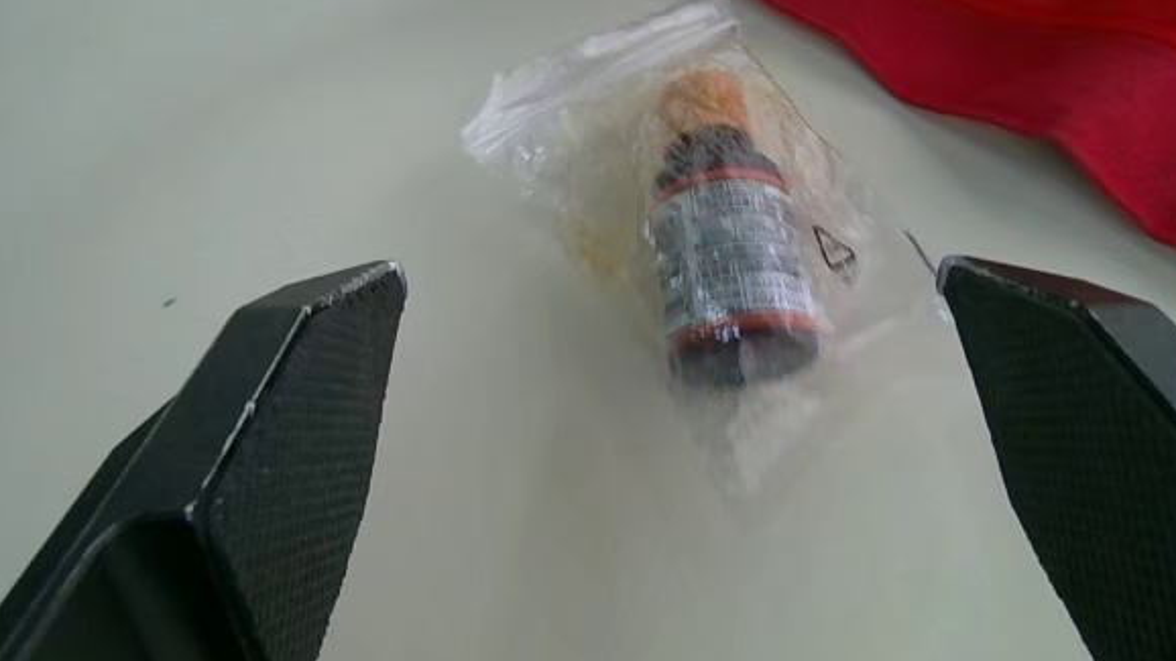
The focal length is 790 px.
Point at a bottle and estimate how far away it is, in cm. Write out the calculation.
Pixel: (721, 218)
Opposite edges: (650, 239), (794, 215)
Span in pixels = √((794 − 650)² + (239 − 215)²) = 146 px
Actual span ≈ 2.9 cm
Depth = focal length × actual span ÷ span in pixels = 790 × 2.9 ÷ 146 = 15.7 cm
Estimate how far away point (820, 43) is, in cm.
19.2
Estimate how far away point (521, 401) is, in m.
0.147
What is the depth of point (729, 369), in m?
0.148
